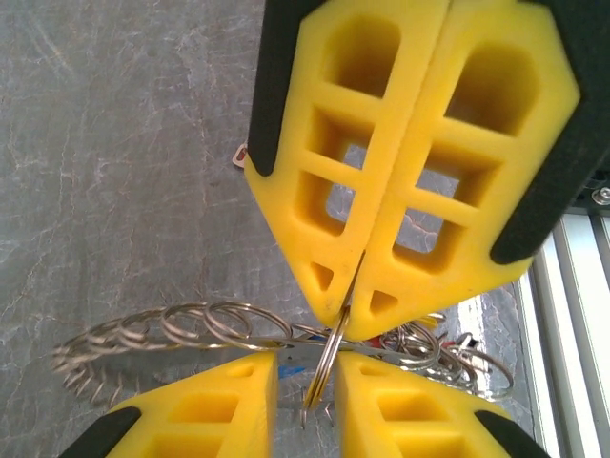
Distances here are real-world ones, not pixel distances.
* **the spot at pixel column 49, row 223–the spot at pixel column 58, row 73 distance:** 18.5 centimeters
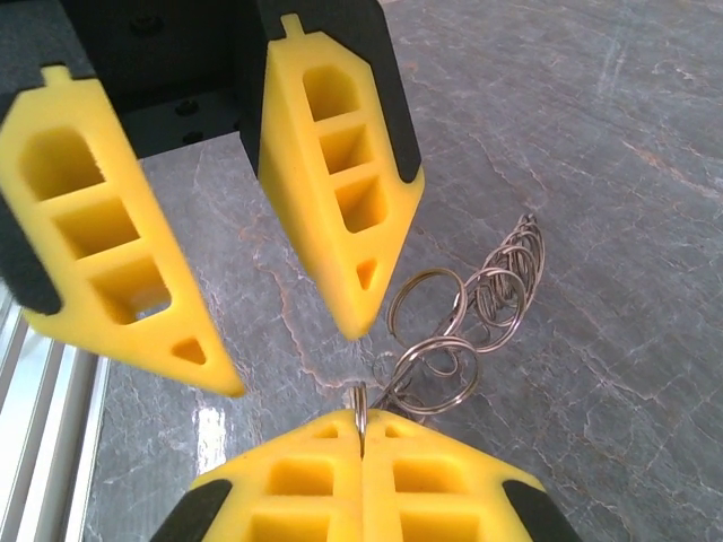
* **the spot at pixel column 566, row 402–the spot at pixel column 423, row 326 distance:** 8.4 centimeters
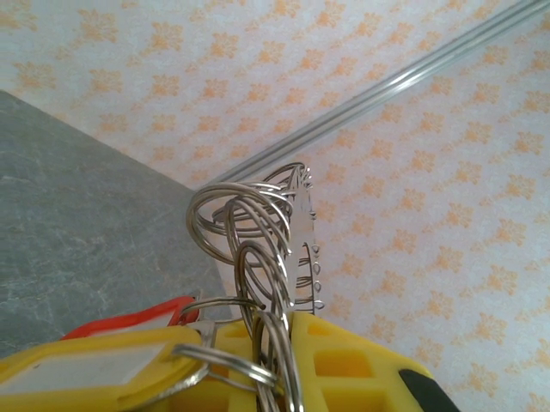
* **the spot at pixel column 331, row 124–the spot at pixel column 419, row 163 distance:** 22.7 centimeters
